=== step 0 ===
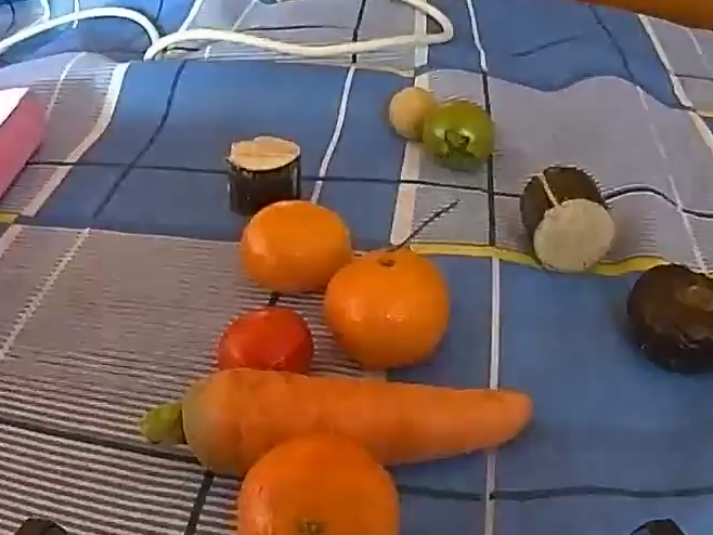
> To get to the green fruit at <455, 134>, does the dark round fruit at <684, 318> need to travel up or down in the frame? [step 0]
Up
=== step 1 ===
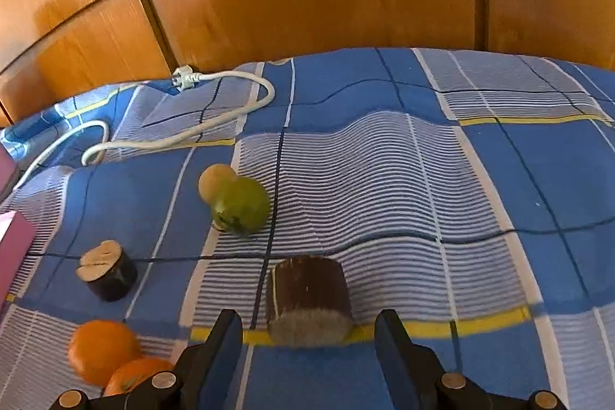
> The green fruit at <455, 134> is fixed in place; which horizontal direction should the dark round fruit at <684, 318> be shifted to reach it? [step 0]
Left
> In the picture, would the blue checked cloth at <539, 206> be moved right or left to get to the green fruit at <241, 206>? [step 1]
Left
